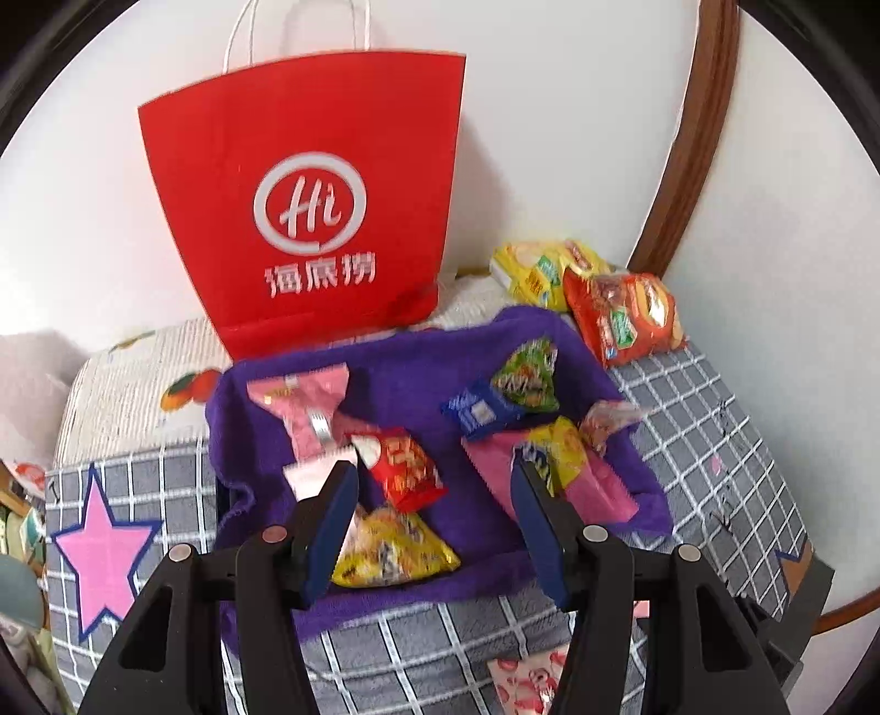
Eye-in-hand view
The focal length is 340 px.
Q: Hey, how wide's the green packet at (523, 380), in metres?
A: Approximately 0.054 metres
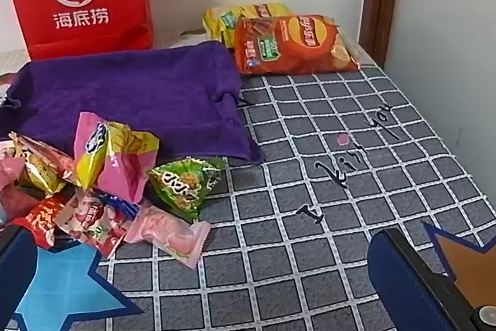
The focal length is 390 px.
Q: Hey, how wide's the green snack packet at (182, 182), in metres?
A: Approximately 0.056 metres
